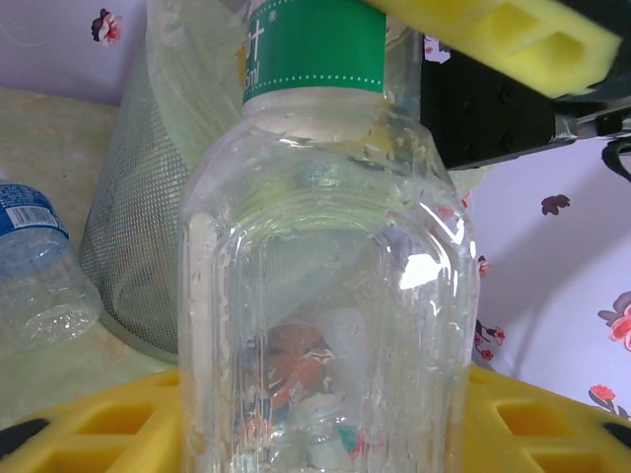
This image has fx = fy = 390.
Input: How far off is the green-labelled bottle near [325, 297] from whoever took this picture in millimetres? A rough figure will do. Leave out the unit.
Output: 66
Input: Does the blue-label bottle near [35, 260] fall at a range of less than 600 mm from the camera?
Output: Yes
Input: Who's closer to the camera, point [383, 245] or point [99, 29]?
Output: point [383, 245]
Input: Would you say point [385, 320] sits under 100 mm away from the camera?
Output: Yes
